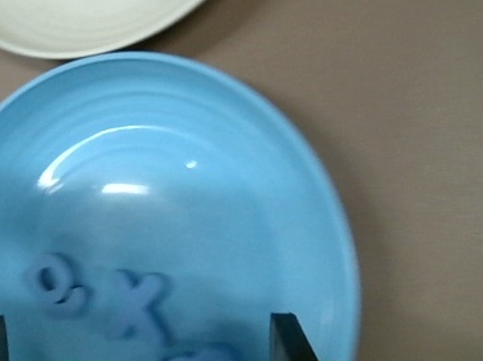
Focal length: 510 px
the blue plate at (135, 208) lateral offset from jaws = left: 0.2 inches
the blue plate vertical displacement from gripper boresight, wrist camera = up: 0.8 inches
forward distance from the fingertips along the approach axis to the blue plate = 3.0 inches
